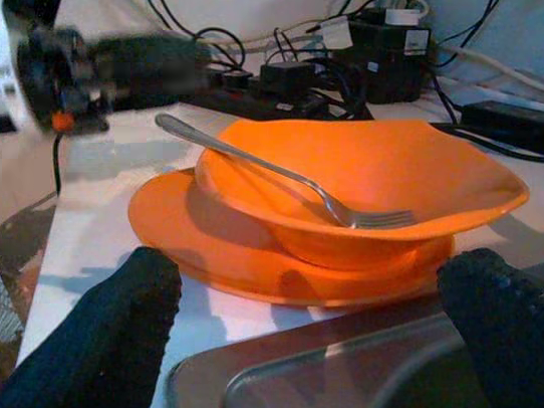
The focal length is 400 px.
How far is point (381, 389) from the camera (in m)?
0.180
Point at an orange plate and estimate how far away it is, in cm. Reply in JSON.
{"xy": [218, 244], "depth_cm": 26.4}
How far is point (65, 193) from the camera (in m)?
0.354
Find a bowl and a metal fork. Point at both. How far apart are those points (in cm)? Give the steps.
Bowl: pixel (358, 161), depth ~ 31.8 cm
Metal fork: pixel (356, 219), depth ~ 27.9 cm
Difference across the image ~ 4.8 cm
Depth difference = 31.8 - 27.9 = 3.9 cm
Total distance = sqrt(difference across the image**2 + depth difference**2) = sqrt(4.8**2 + 3.9**2) = 6.2 cm
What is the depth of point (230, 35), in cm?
72.0
